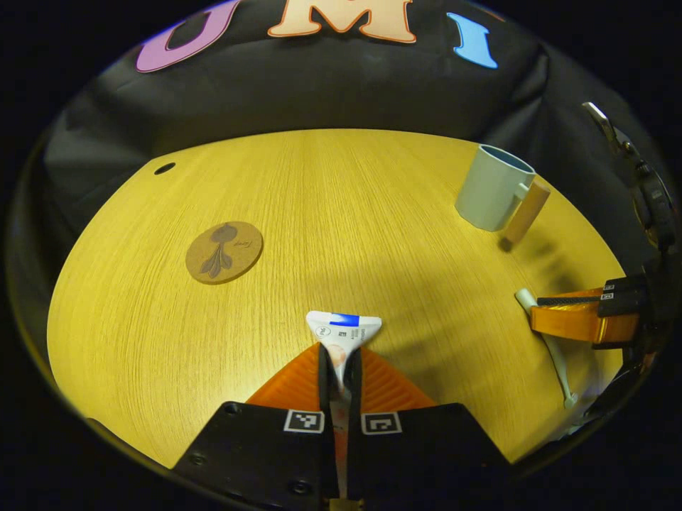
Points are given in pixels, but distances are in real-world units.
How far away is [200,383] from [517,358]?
24.4cm

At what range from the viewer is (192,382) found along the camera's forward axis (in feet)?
0.365

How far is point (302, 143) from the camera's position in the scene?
1.286 ft

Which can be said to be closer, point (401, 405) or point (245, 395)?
point (401, 405)

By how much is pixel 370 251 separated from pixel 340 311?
69 millimetres

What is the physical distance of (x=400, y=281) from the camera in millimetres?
178

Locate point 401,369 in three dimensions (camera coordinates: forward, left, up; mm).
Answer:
(130, -40, -86)

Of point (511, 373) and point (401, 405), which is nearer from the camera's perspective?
point (401, 405)

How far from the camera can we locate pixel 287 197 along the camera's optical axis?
0.255m

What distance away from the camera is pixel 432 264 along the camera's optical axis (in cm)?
19.2

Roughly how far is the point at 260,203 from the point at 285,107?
0.377 metres

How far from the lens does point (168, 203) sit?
0.845ft

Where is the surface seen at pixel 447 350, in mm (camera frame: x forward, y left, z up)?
(137, -77, -78)

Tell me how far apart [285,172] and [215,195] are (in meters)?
0.106

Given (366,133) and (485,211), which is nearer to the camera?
(485,211)

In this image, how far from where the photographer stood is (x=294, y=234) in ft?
0.696

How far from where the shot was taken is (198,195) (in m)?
0.267

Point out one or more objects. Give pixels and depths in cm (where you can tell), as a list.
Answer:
- toothbrush (555, 358)
- round cork coaster (223, 253): 19.2 cm
- toothpaste tube (343, 327): 13.7 cm
- wooden desktop (330, 213): 23.4 cm
